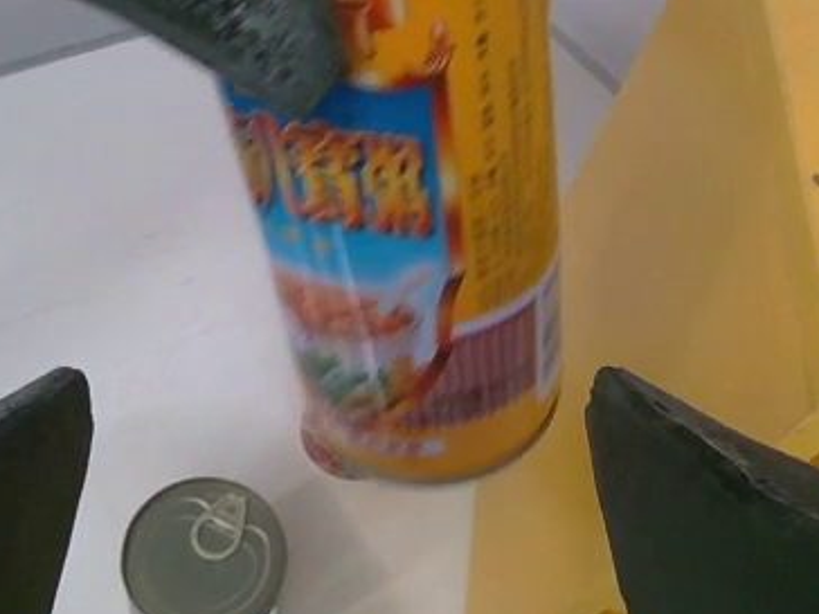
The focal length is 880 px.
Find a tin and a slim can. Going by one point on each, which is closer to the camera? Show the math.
Tin: at (203, 549), depth ~ 39.9 cm
Slim can: at (403, 201), depth ~ 15.1 cm
Compare the depths: 15.1 < 39.9
Answer: slim can
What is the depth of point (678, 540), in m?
0.109
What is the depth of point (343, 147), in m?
0.144
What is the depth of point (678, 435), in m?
0.111
